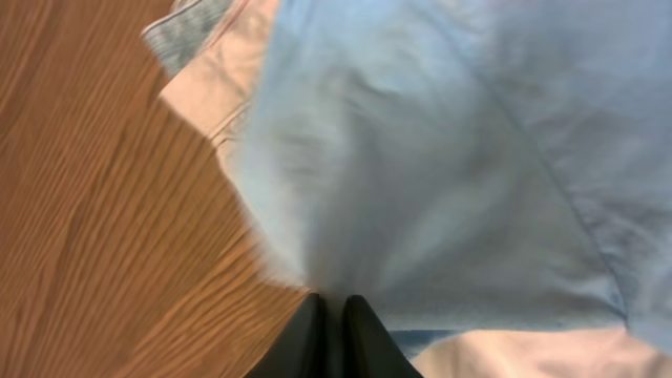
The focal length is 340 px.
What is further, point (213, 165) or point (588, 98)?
point (213, 165)

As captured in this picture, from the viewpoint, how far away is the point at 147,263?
295 millimetres

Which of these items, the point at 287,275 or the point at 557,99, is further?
the point at 287,275

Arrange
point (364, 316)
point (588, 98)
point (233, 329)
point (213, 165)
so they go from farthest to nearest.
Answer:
point (233, 329) → point (213, 165) → point (588, 98) → point (364, 316)

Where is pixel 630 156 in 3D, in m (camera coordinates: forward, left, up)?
(0.171, -0.151, 0.016)

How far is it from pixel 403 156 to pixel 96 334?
1.181 feet

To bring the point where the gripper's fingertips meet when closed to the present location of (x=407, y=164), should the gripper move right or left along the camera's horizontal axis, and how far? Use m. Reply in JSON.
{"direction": "right", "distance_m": 0.043}

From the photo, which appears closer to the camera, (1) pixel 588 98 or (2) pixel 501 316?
(1) pixel 588 98

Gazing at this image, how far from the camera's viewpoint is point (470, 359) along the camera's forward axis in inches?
8.90

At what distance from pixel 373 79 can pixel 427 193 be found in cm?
7.1

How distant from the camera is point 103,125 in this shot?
261 millimetres

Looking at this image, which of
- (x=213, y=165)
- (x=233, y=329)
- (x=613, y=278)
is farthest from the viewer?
(x=233, y=329)

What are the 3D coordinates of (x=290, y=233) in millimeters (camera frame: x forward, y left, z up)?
(223, 28, -30)

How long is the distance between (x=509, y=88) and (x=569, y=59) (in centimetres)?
2.8

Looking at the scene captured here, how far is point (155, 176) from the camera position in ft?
0.867

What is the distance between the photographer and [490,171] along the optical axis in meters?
0.189

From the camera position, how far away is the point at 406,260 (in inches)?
8.06

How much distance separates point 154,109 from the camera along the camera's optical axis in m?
0.246

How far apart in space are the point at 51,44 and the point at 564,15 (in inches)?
12.92

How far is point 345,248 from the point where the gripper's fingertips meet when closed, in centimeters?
11.6

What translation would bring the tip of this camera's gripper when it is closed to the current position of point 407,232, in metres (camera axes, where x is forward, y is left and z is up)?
(0.107, -0.044, 0.008)

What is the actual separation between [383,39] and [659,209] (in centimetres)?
16.7

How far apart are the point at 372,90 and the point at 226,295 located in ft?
0.678

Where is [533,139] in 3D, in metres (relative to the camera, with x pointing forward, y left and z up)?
(0.180, -0.107, 0.026)

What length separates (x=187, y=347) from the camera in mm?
316

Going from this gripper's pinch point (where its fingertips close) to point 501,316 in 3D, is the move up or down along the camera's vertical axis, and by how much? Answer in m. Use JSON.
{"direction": "down", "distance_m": 0.045}

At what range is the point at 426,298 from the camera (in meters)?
0.210
